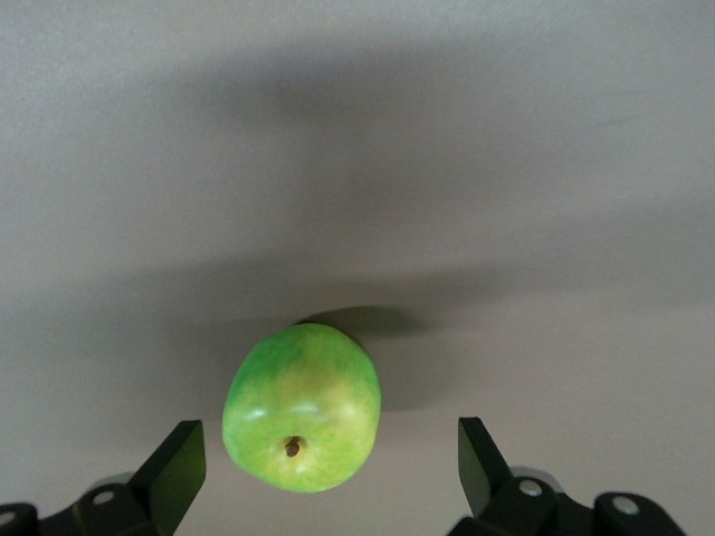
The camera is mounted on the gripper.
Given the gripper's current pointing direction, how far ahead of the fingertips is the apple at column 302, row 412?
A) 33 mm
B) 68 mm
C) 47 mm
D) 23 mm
A) 33 mm
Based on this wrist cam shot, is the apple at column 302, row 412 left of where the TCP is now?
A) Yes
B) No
A) Yes
